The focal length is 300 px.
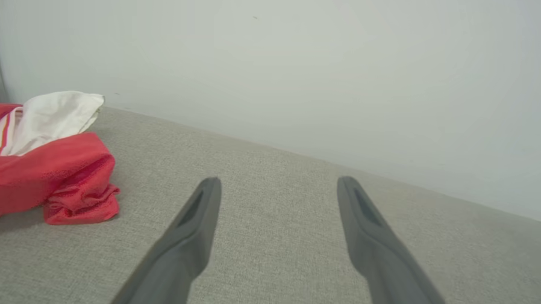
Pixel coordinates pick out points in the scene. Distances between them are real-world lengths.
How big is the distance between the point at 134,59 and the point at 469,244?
2.261ft

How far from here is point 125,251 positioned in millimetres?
244

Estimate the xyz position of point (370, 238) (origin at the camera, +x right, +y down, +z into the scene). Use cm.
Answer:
(2.6, 2.3, 7.5)

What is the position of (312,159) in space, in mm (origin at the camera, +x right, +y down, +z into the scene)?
(67, 12, 474)

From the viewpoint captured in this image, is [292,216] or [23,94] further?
[23,94]

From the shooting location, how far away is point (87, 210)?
0.261 meters

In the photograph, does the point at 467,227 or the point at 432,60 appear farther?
the point at 432,60

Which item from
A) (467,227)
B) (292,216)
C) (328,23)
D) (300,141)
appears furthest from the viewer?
(300,141)

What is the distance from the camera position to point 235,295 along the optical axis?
0.230m

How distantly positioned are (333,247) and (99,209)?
0.223 m

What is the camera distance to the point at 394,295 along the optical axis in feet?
0.200

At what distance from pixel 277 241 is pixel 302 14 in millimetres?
447

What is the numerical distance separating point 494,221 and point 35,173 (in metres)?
0.572

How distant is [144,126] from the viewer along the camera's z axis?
0.452 meters

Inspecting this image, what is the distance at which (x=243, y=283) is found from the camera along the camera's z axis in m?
0.241

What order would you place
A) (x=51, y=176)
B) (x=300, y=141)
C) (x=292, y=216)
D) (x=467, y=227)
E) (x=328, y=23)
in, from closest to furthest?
1. (x=51, y=176)
2. (x=292, y=216)
3. (x=467, y=227)
4. (x=328, y=23)
5. (x=300, y=141)

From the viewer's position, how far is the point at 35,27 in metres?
0.638

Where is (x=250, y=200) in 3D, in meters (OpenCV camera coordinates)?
(-0.023, 0.055, 0.336)

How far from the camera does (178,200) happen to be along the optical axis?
30.9 centimetres

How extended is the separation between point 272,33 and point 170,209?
423 millimetres

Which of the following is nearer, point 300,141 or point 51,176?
point 51,176

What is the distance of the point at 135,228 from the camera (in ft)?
0.875

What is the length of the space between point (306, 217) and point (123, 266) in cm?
18.6
